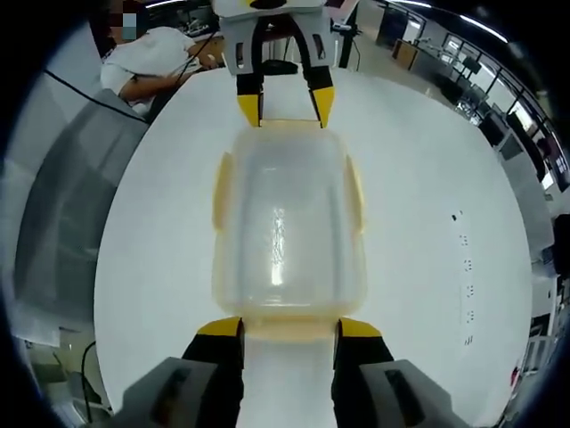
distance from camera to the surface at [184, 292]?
7.1 inches or so.
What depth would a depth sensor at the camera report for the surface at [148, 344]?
The depth is 6.0 inches.
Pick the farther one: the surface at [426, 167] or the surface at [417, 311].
The surface at [426, 167] is further.
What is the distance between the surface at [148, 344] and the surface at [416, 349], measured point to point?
Roughly 13.2 inches in a straight line.
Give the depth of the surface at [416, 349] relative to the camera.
It's about 6.2 inches away.
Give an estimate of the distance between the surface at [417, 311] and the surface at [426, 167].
About 9.7 inches apart.
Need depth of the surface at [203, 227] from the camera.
Roughly 8.2 inches from the viewpoint.
